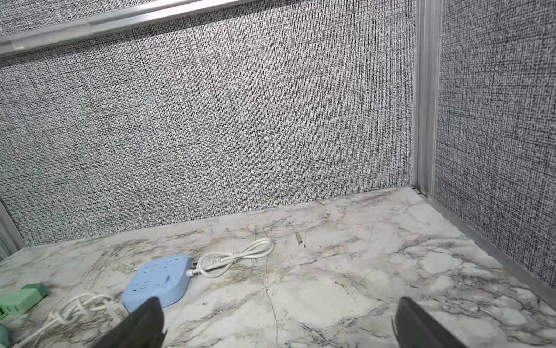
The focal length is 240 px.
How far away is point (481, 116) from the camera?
0.432 meters

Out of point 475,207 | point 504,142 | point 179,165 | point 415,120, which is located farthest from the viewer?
point 179,165

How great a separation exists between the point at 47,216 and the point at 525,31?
1.141 metres

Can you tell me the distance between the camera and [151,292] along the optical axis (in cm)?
38.4

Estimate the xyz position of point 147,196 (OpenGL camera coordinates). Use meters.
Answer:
(-0.359, -0.058, -0.655)

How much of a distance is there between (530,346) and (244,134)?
1.817 ft

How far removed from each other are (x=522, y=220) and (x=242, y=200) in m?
0.557

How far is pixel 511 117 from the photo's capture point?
0.374m

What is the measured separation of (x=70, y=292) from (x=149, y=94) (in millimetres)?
428

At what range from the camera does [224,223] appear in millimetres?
617

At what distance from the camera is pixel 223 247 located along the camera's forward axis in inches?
20.30

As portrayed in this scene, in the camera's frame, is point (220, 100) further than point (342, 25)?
Yes

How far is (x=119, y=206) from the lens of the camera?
673 mm

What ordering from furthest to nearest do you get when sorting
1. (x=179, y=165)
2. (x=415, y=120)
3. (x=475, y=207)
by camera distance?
(x=179, y=165)
(x=415, y=120)
(x=475, y=207)

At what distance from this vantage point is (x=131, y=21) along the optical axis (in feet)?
1.646

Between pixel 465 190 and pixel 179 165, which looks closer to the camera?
pixel 465 190

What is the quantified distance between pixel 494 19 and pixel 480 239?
34.2 centimetres

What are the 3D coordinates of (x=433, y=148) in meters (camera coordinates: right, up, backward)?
(0.363, 0.056, -0.541)

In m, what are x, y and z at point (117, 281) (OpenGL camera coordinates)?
(-0.331, -0.206, -0.488)

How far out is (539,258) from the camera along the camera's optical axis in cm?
35.0

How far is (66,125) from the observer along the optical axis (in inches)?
24.24

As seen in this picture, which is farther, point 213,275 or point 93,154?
point 93,154

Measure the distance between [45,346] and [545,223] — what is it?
0.774 m
